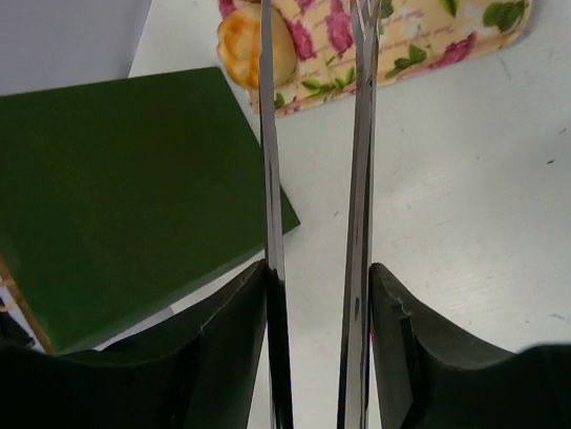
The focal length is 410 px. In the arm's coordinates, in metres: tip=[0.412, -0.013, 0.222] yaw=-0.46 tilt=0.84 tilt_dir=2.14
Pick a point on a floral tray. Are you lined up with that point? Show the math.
Floral tray: pixel (446, 17)
Spot straight below the gripper: (533, 150)
Gap right in the image: about -0.074 m
Gap up in the image: about 0.080 m
Image right, in the arm's axes = (cos(yaw), sin(yaw)) = (cos(-0.46), sin(-0.46)) = (0.896, -0.444)
Image up, in the arm's axes = (-sin(yaw), cos(yaw)) = (0.444, 0.896)
Move = gap right * image right + gap up * image up = -0.074 * (0.896, -0.444) + 0.080 * (0.444, 0.896) = (-0.031, 0.105) m
New position = tip + move = (0.412, -0.013) + (-0.031, 0.105) = (0.381, 0.092) m
Distance to move = sqrt((-0.031)^2 + 0.105^2) = 0.109 m
Lined up (within 0.02 m)? 0.109 >= 0.02, so no
